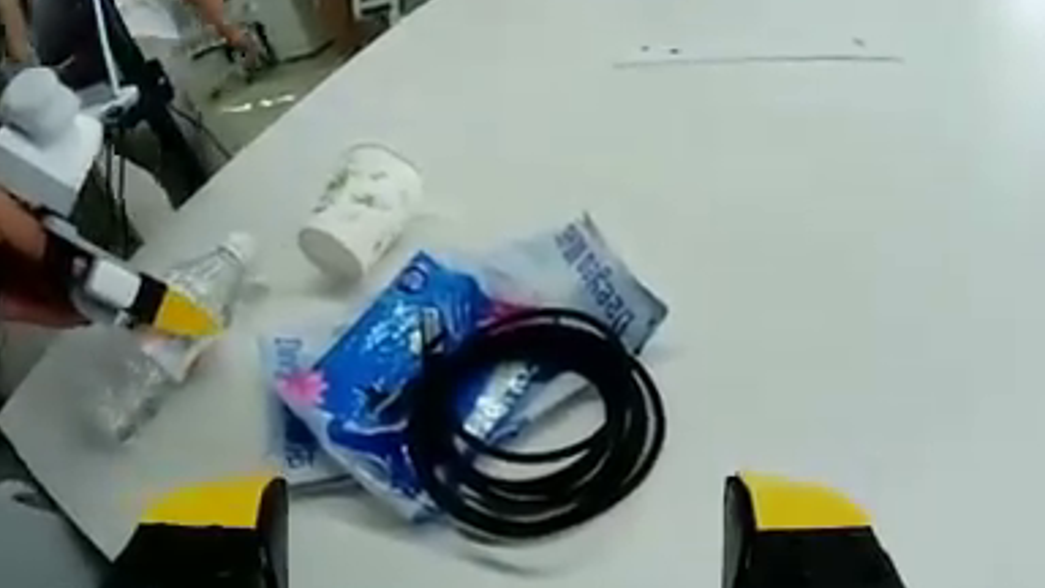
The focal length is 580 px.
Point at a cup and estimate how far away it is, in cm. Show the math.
Location: (368, 202)
Edges: (324, 273), (398, 155)
Apparent span = √((398 - 324)² + (273 - 155)²) = 139 px
True span ≈ 9.8 cm
Depth = focal length × true span / apparent span = 580 × 9.8 / 139 = 40.9 cm
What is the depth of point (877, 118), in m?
0.368
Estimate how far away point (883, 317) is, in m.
0.239
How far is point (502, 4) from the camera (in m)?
0.894
